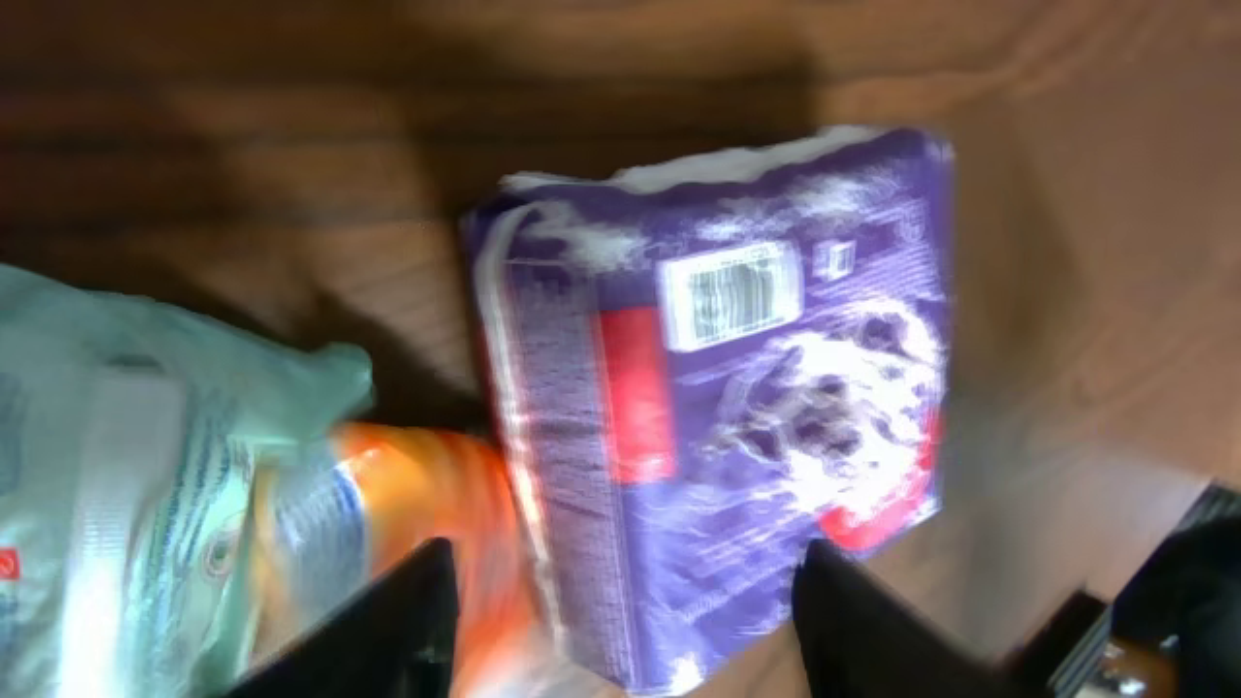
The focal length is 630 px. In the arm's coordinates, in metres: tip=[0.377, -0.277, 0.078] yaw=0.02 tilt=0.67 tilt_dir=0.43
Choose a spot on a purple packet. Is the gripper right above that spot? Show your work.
Purple packet: at (712, 289)
Going straight down, the gripper lands at: (482, 466)
Offset right in the image ~ 0.038 m
Offset up in the image ~ 0.039 m
Image right, in the arm's axes = (cos(yaw), sin(yaw)) = (cos(0.02), sin(0.02)) = (1.000, 0.020)
Image up, in the arm's axes = (-sin(yaw), cos(yaw)) = (-0.020, 1.000)
Move = offset right * image right + offset up * image up = 0.038 * (1.000, 0.020) + 0.039 * (-0.020, 1.000) = (0.037, 0.040) m
New position = tip + move = (0.377, -0.277) + (0.037, 0.040) = (0.414, -0.237) m
Distance to move = sqrt(0.037**2 + 0.040**2) = 0.054 m
Lined up (within 0.02 m)? 0.054 >= 0.02, so no
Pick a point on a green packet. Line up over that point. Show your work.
Green packet: at (152, 396)
Going straight down, the gripper lands at: (482, 466)
Offset right in the image ~ -0.056 m
Offset up in the image ~ 0.024 m
Image right, in the arm's axes = (cos(yaw), sin(yaw)) = (cos(0.02), sin(0.02)) = (1.000, 0.020)
Image up, in the arm's axes = (-sin(yaw), cos(yaw)) = (-0.020, 1.000)
Move = offset right * image right + offset up * image up = -0.056 * (1.000, 0.020) + 0.024 * (-0.020, 1.000) = (-0.056, 0.023) m
New position = tip + move = (0.377, -0.277) + (-0.056, 0.023) = (0.321, -0.254) m
Distance to move = sqrt((-0.056)**2 + 0.023**2) = 0.061 m
Lined up to begin with (within 0.02 m)? 0.061 >= 0.02, so no
